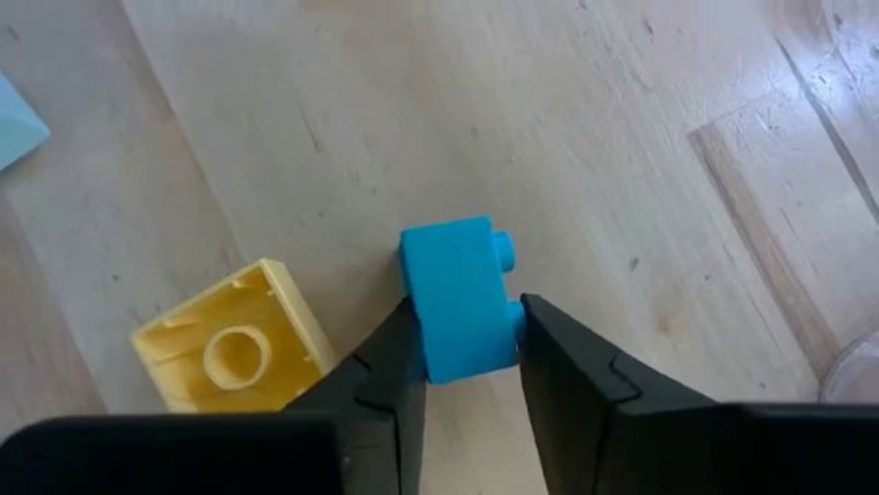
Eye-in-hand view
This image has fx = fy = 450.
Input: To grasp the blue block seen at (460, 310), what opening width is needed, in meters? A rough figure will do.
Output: 0.02 m, roughly.
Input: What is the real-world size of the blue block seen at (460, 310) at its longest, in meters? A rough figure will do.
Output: 0.03 m end to end.
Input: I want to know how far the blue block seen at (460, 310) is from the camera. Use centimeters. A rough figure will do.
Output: I'd say 9 cm.
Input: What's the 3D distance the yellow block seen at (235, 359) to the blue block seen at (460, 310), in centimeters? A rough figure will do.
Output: Approximately 5 cm.
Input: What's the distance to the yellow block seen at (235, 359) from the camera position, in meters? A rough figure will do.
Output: Somewhere near 0.10 m.
